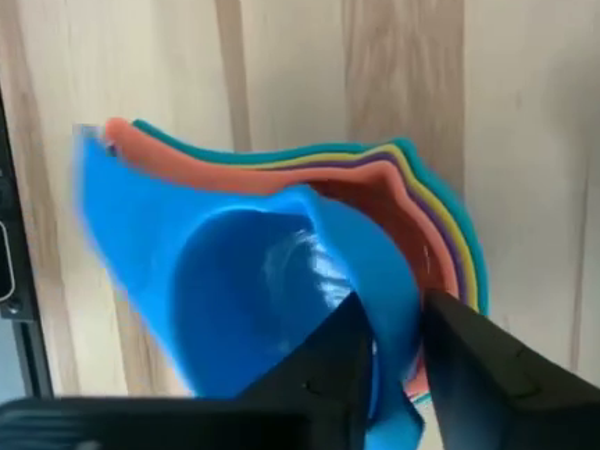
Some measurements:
* **the surface at (561,345) depth:** 6.3 in
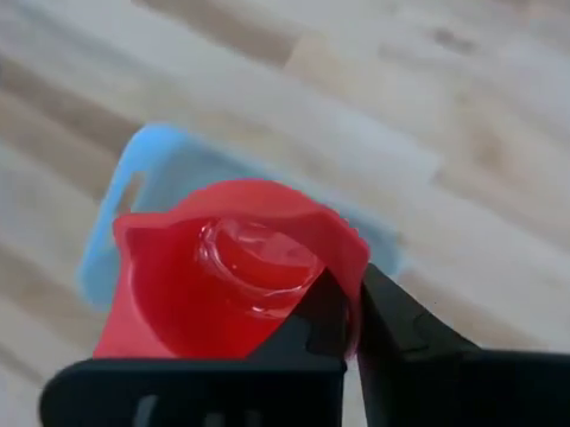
* **the cup at (223,285) depth:** 4.7 in
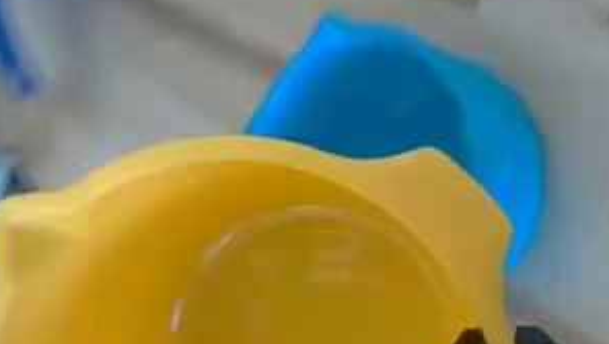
* **the surface at (11,256) depth:** 4.4 in
